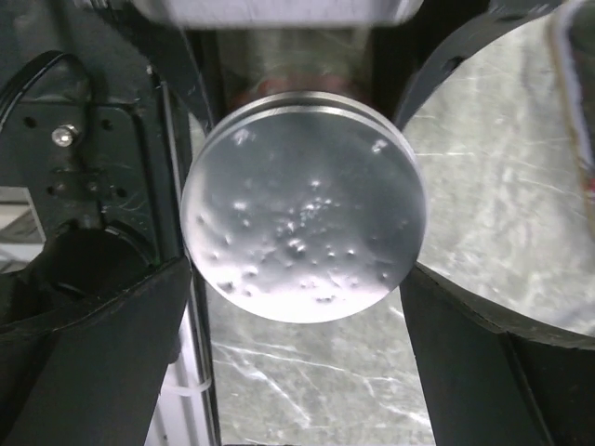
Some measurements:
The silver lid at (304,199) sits 4 cm from the gripper's fingertips.
